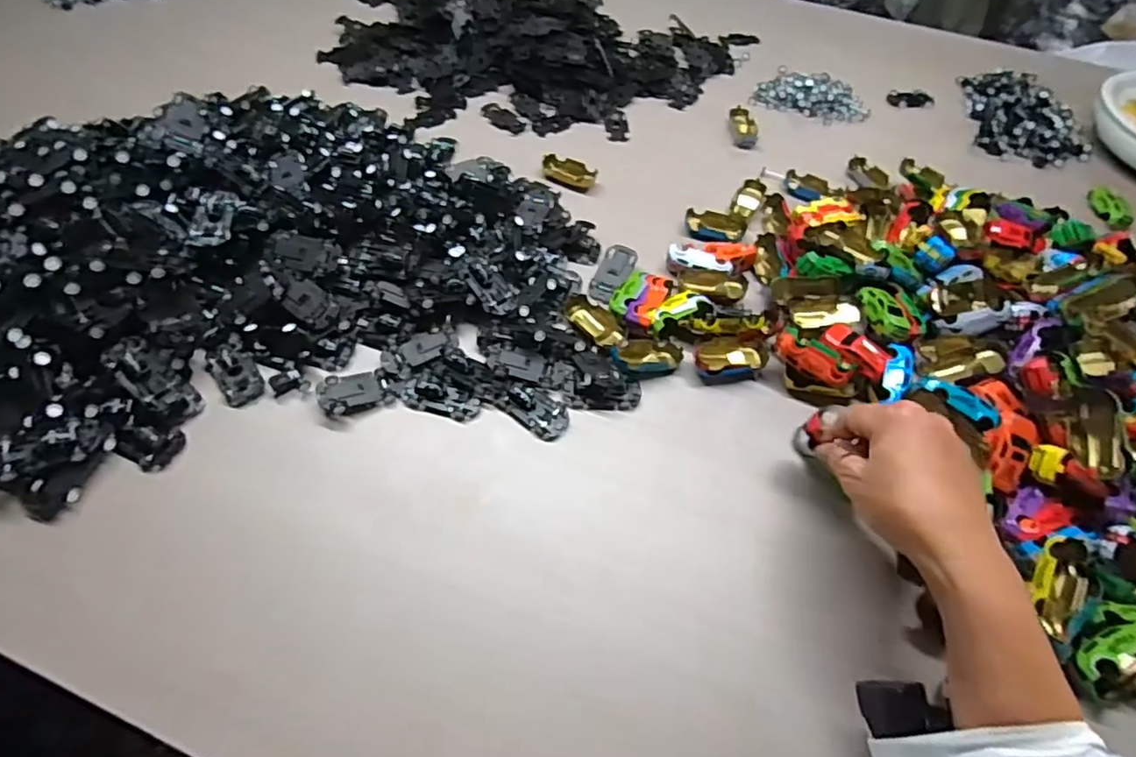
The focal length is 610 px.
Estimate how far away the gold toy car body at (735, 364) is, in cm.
52.7
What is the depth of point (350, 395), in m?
0.476
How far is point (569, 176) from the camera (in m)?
0.684
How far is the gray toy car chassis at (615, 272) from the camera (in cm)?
58.3
